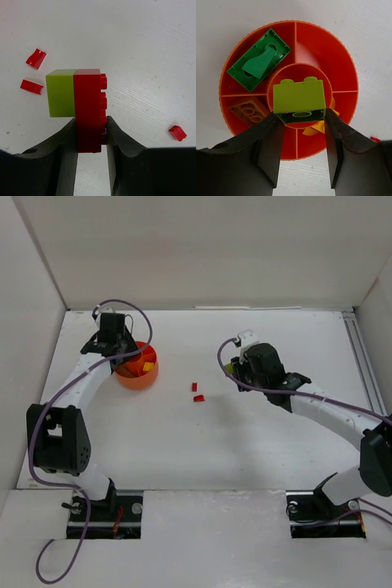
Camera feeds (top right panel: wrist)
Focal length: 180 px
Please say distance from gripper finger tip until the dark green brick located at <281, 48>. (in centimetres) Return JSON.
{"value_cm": 8.1}
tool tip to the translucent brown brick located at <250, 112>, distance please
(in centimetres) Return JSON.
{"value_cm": 7.2}
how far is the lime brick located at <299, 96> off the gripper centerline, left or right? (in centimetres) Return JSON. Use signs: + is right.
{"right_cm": -0.2}
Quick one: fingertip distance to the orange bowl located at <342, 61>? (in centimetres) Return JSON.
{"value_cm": 9.3}
